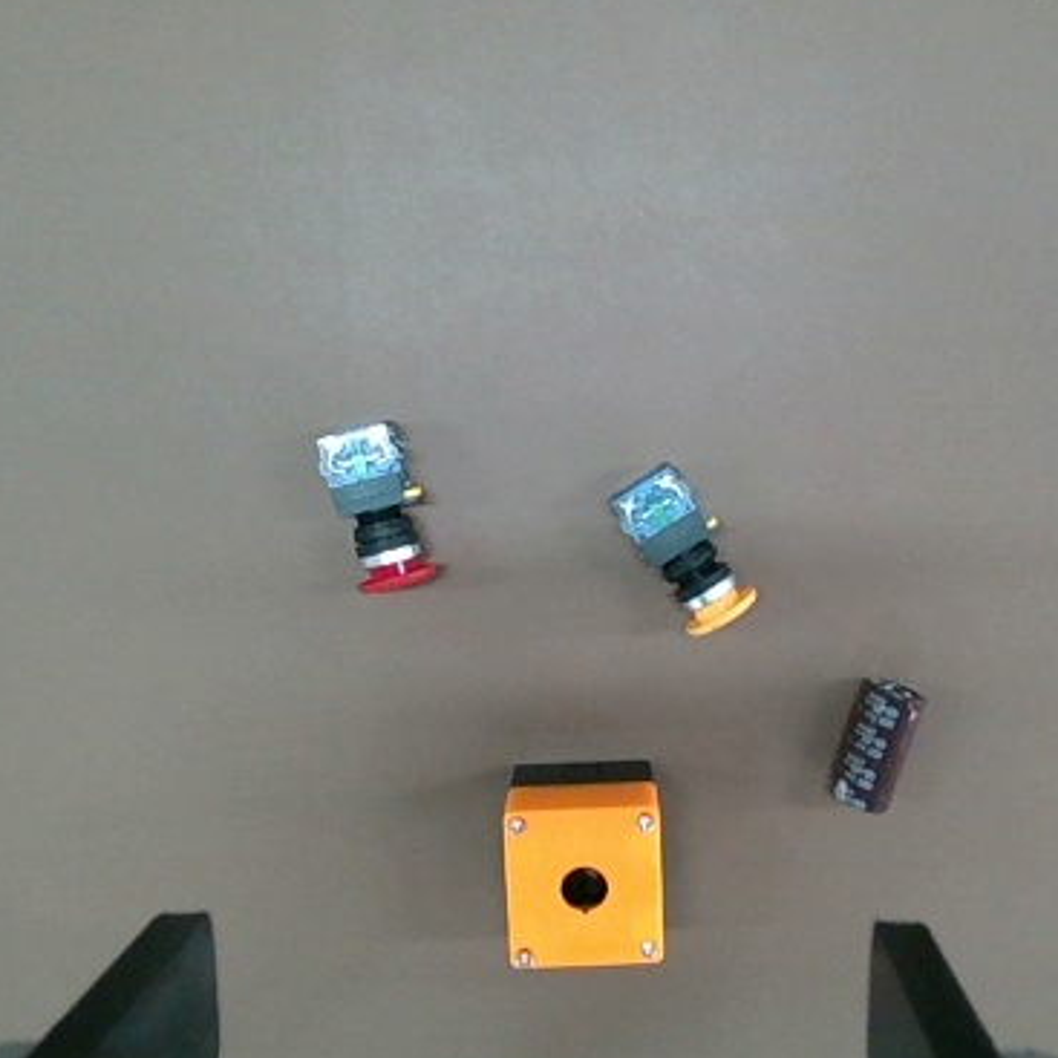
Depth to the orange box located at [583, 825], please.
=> roughly 513 mm
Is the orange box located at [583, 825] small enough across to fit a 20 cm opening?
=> yes
